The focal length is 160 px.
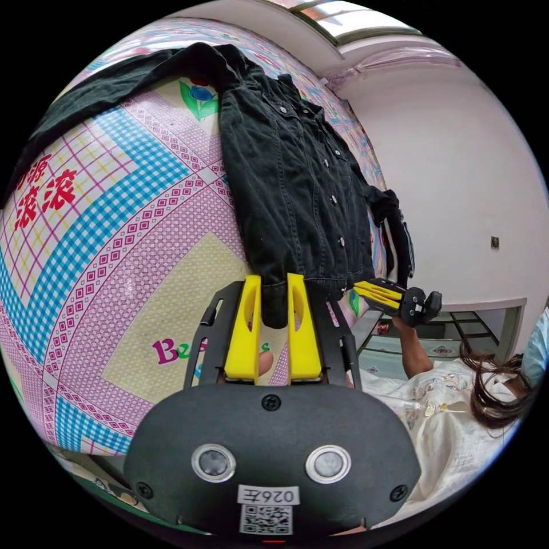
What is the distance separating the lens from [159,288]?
124 millimetres

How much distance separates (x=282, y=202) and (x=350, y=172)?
0.43 metres

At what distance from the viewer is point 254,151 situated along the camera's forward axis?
0.614 ft

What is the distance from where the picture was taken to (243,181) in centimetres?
16.2

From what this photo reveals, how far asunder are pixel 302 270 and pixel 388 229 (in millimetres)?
877

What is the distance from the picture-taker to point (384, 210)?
0.64 meters

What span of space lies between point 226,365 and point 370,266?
51.5cm

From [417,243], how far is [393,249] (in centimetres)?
61.4

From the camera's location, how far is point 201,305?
0.494 feet

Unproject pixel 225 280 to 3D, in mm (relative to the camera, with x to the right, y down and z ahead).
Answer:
(-56, 0, 169)

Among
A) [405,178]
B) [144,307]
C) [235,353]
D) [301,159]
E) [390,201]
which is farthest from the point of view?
[405,178]

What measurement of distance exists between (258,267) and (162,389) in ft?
0.55

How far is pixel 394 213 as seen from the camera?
28.41 inches

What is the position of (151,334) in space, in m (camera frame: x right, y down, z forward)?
(-0.115, 0.049, 0.116)

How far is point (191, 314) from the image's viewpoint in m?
0.14

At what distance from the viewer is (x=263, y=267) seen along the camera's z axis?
0.572ft

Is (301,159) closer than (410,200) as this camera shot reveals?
Yes

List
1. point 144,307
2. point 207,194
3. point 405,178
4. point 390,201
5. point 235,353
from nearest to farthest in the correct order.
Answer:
point 235,353
point 144,307
point 207,194
point 390,201
point 405,178

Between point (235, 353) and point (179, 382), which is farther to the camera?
point (179, 382)

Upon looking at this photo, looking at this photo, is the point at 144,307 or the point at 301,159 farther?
the point at 301,159

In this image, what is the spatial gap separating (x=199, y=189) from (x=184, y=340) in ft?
0.52

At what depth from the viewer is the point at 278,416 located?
4.2cm

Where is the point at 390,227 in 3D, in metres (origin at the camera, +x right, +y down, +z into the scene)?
(0.650, -0.302, 0.773)
